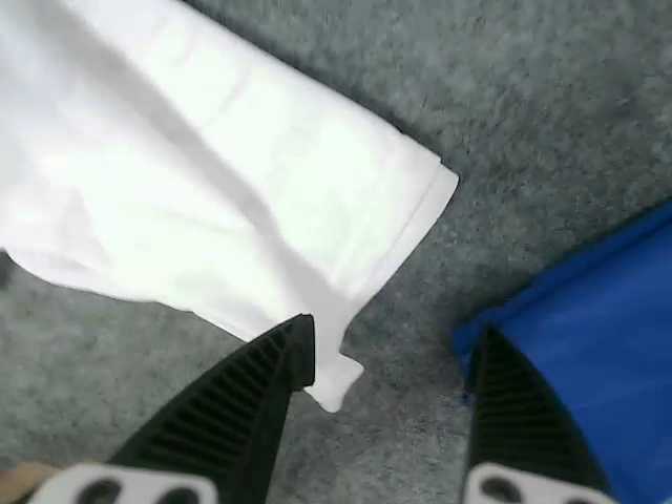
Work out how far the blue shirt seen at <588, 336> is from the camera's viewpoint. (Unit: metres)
Approx. 0.234 meters.

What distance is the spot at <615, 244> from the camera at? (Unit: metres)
Approx. 0.237 meters.

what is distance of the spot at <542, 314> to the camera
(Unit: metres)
Approx. 0.223 meters.

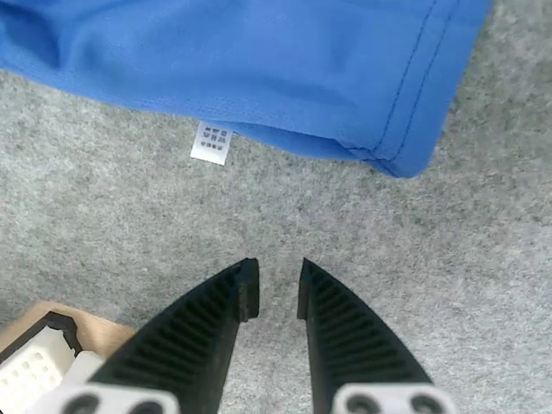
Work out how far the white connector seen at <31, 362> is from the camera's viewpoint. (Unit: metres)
Approx. 0.217 meters.

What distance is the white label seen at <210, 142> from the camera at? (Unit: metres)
Approx. 0.149 meters.

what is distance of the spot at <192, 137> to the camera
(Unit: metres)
Approx. 0.176 meters.

